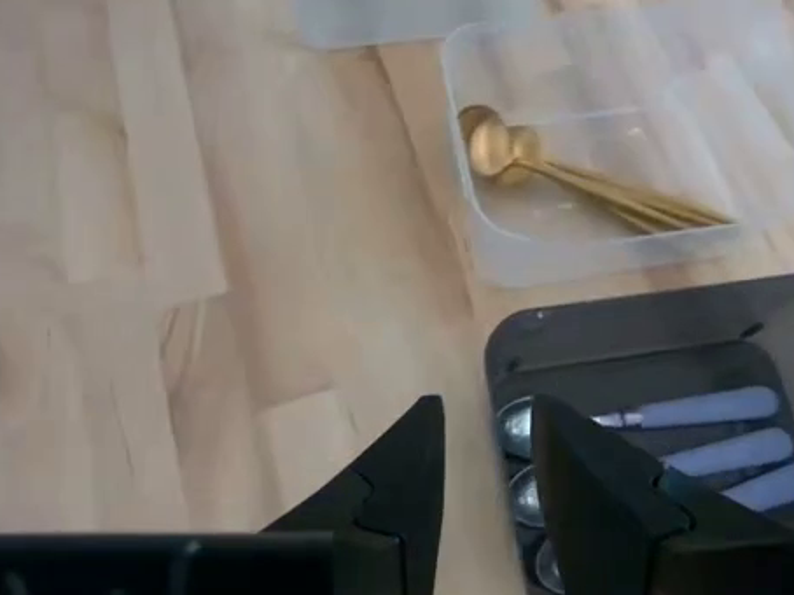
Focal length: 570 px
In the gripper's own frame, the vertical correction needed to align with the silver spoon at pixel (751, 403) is 10.6 cm down.
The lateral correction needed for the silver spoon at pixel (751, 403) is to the right.
